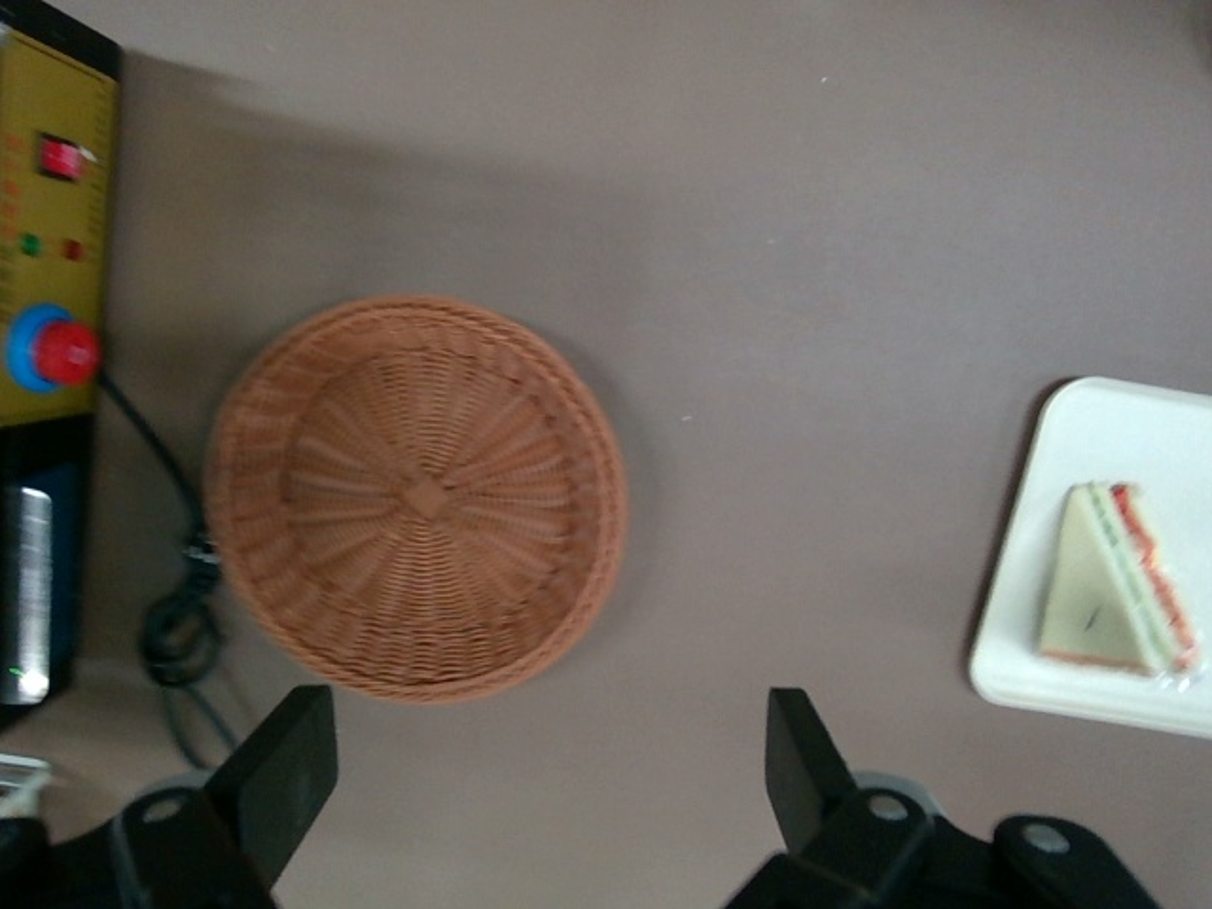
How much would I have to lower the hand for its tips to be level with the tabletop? 40.2 centimeters
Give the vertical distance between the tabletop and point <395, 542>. 1.6 centimeters
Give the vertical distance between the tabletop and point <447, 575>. 1.6 centimeters
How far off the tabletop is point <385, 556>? 1.7 centimeters
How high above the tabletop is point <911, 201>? 0.0 centimeters
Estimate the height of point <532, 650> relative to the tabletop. 5.6 centimeters
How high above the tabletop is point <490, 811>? 0.0 centimeters
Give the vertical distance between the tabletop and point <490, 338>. 5.8 centimeters
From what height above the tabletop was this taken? 55.2 centimeters
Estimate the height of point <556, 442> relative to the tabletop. 2.0 centimeters
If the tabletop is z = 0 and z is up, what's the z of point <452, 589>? 1.5 centimeters
